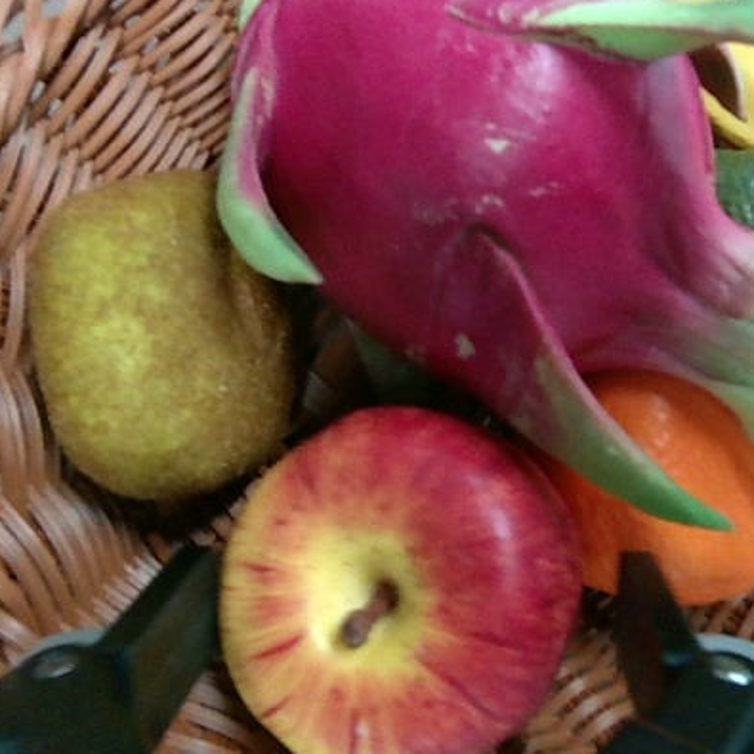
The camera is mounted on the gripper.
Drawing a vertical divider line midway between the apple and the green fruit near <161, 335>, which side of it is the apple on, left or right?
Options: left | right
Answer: right
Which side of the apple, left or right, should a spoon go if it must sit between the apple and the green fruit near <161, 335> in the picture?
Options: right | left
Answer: left
